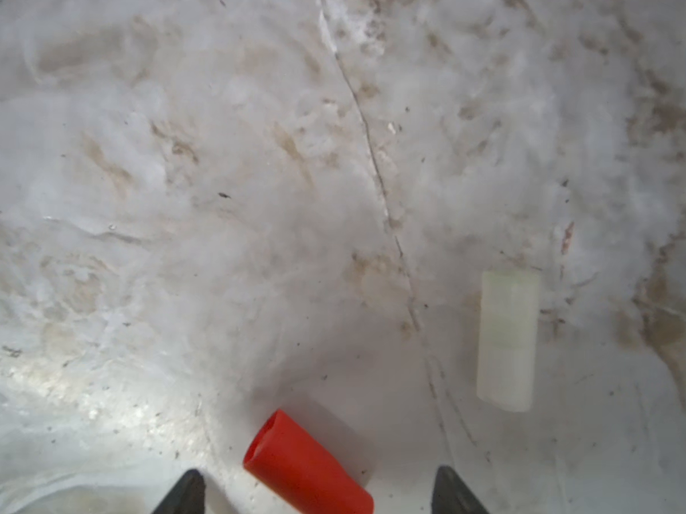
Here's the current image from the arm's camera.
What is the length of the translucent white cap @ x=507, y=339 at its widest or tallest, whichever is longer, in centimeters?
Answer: 4.2 cm
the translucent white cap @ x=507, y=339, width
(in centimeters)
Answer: 1.8 cm
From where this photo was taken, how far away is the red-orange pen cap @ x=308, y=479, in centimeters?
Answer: 11.0 cm
